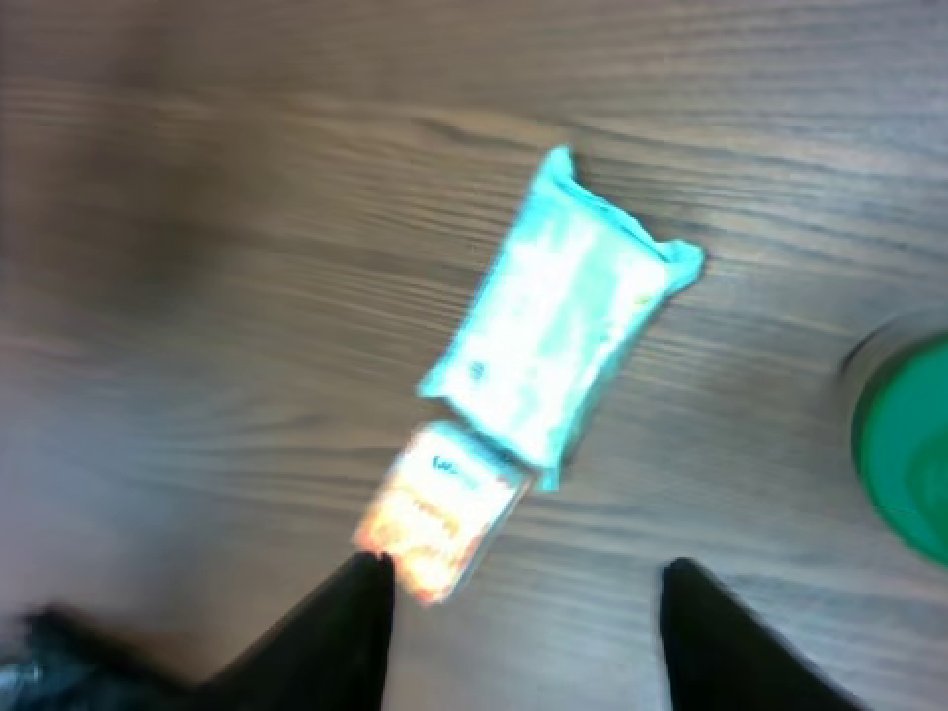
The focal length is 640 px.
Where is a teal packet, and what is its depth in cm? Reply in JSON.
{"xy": [583, 277], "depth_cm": 25.6}
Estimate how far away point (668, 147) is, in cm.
26.5
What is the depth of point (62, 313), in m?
0.43
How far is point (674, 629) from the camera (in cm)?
8.5
